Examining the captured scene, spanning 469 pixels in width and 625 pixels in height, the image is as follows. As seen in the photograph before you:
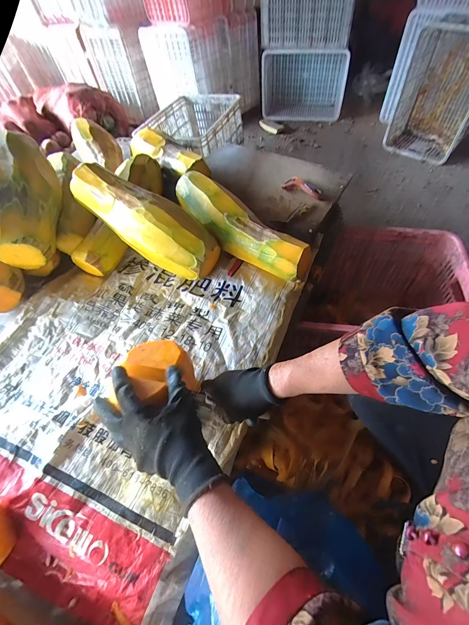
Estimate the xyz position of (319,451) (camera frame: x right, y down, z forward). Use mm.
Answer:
(199, 324, 620)

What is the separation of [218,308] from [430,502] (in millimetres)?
452

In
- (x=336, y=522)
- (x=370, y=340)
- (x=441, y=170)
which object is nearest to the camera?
(x=370, y=340)

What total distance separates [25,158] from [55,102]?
187.1 centimetres

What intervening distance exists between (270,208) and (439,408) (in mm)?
695

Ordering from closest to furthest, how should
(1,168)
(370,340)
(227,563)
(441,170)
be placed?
(227,563)
(370,340)
(1,168)
(441,170)

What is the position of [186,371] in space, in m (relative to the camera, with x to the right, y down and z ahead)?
(-0.068, 0.087, 0.406)

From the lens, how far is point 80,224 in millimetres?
701

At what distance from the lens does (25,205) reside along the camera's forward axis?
611 millimetres

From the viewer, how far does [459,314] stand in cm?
23.5

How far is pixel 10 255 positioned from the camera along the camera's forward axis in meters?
0.58

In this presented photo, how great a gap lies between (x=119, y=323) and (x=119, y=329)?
1.6cm

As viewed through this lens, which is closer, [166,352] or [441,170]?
[166,352]

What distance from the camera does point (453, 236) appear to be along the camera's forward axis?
2.467ft

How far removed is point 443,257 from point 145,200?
0.83 metres

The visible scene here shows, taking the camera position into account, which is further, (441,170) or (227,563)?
(441,170)

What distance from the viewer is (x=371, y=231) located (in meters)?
0.79

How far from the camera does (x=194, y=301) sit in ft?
2.00

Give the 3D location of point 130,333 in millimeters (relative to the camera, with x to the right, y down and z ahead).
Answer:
(-207, 44, 574)

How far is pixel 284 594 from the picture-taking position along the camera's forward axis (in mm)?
207

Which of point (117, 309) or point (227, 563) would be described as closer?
point (227, 563)

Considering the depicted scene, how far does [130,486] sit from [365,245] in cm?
82.9

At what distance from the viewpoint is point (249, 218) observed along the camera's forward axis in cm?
61.0
